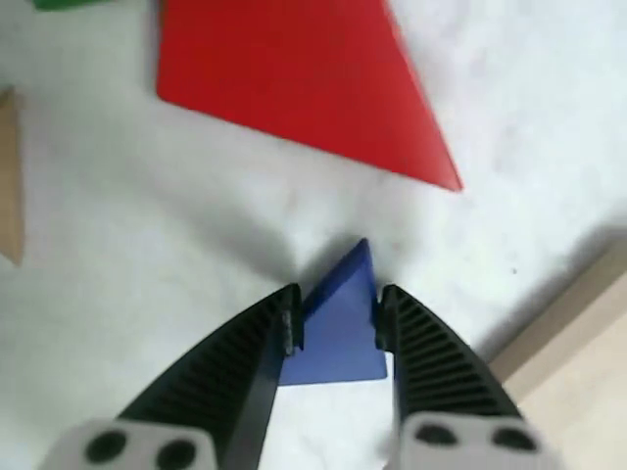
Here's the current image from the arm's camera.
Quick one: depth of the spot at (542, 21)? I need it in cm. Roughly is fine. roughly 9 cm
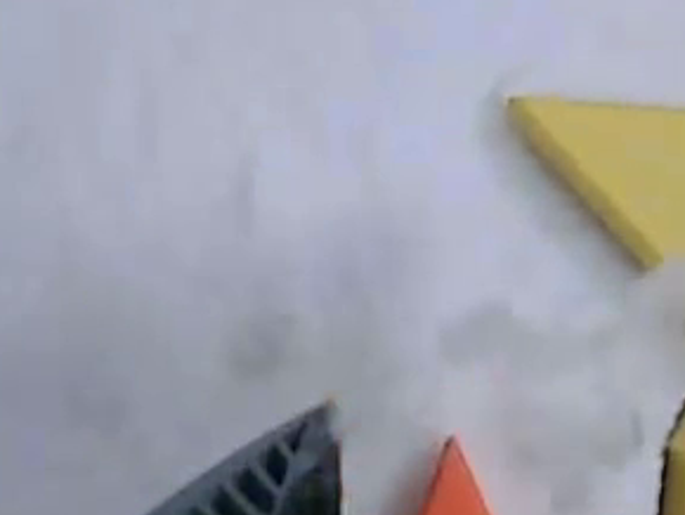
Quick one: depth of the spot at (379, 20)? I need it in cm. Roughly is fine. roughly 17 cm
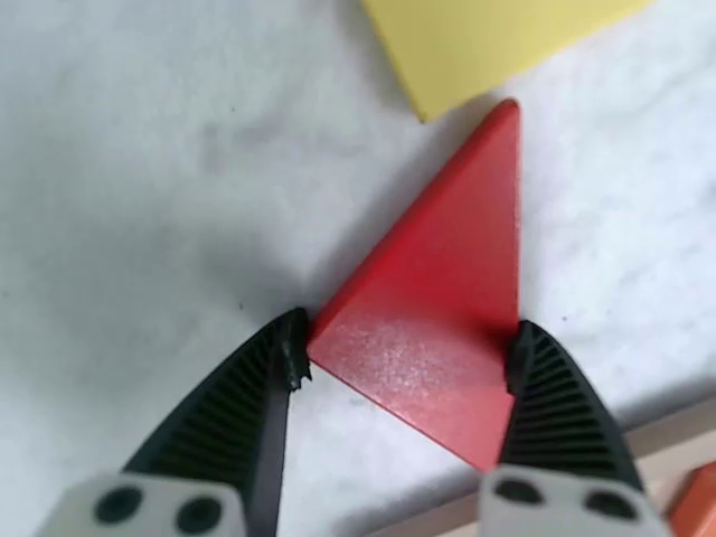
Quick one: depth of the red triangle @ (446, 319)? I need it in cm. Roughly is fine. roughly 12 cm
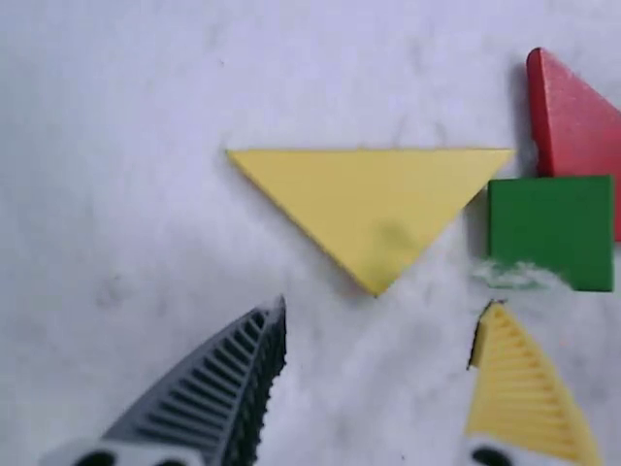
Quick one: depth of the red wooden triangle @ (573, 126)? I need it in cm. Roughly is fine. roughly 13 cm
